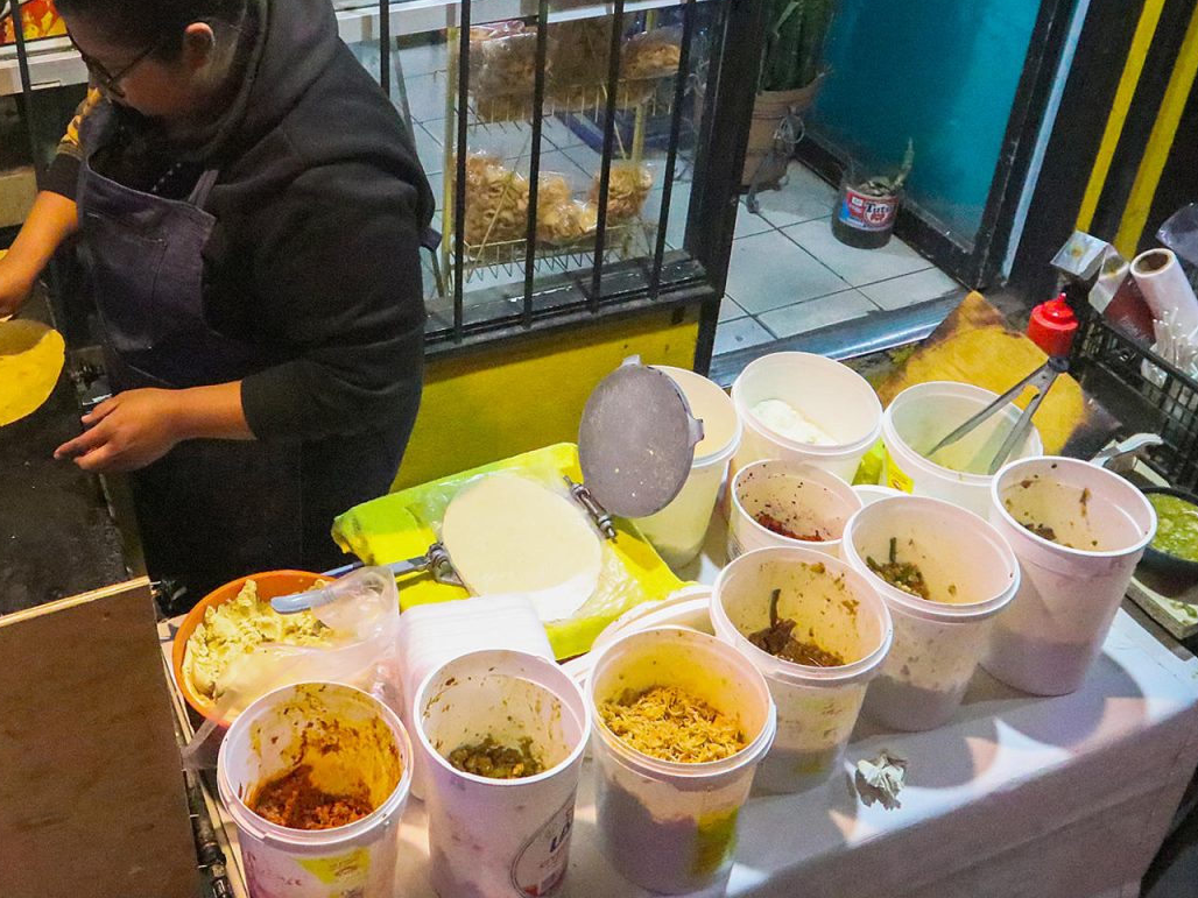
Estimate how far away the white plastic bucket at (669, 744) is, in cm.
126.3
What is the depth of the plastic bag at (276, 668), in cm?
132.9
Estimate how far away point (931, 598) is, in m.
1.428
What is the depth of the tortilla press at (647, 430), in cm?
154.2
